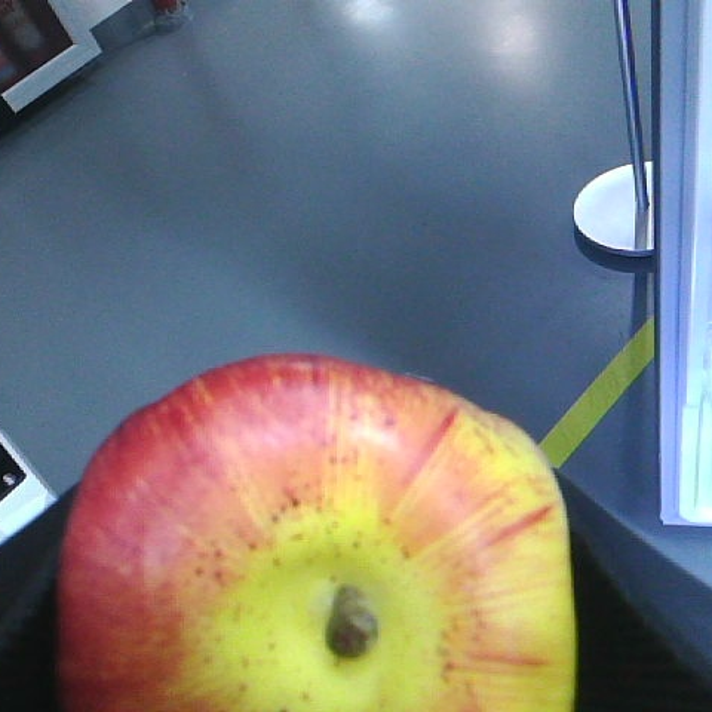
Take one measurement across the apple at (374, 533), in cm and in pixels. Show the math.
Real size ≈ 5.9 cm
Opposite edges: (66, 533), (567, 533)
Size in the image = 567 - 66 = 501 px
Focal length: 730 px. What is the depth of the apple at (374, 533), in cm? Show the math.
Depth = focal length * real size / size in the image = 730 * 5.9 / 501 = 8.6 cm
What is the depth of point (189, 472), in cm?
8.3
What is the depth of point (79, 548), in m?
0.08
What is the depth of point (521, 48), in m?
2.26
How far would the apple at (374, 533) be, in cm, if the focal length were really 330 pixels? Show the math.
Depth = focal length * real size / size in the image = 330 * 5.9 / 501 = 3.9 cm
